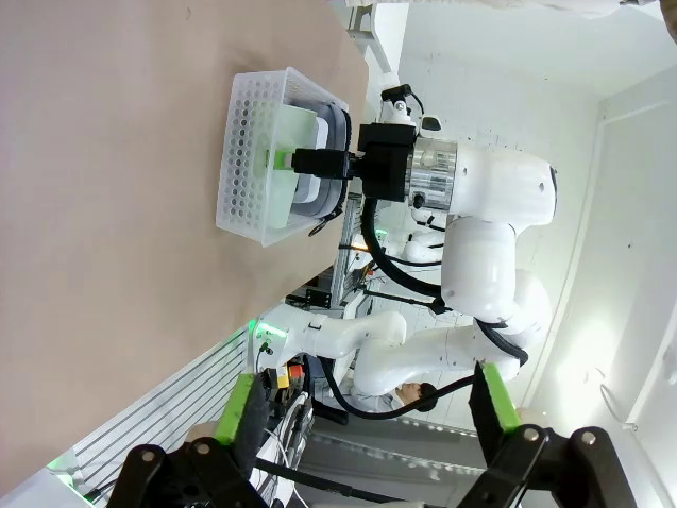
<question>Who's farther from the camera here, the point at <483, 307> or the point at <624, 349>?
(a) the point at <483, 307>
(b) the point at <624, 349></question>
<answer>b</answer>
<question>Which one is farther, camera-wise: the basket seen at <244, 137> or the point at <560, 306>?
(a) the point at <560, 306>
(b) the basket seen at <244, 137></question>
<answer>a</answer>
<question>Measure the straight-line distance from the basket seen at <244, 137> to the point at <560, 306>.
(a) 184 cm
(b) 696 cm
(c) 358 cm</question>
<answer>c</answer>
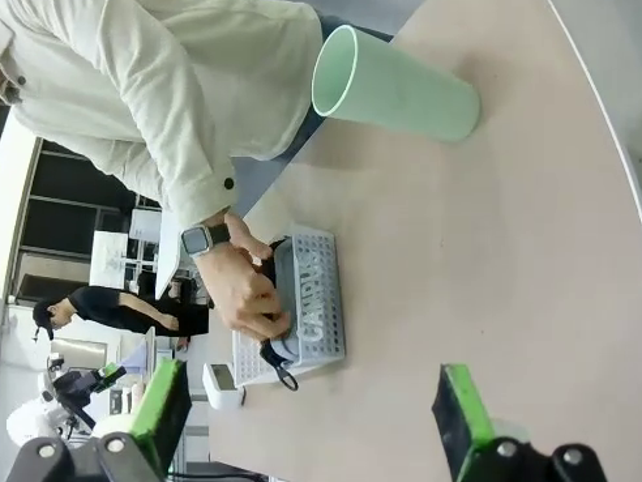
<question>Who's farther from the camera here, the point at <518, 321> or the point at <626, 161>?
(a) the point at <518, 321>
(b) the point at <626, 161></question>
<answer>a</answer>
<question>Which one is farther, camera-wise: the point at <217, 77> or the cup seen at <394, 89>?
(a) the point at <217, 77>
(b) the cup seen at <394, 89></question>
<answer>a</answer>
<question>Measure the straight-line distance from the point at <431, 311> to the cup seen at <394, 89>.
(a) 22 cm
(b) 80 cm
(c) 42 cm</question>
<answer>a</answer>
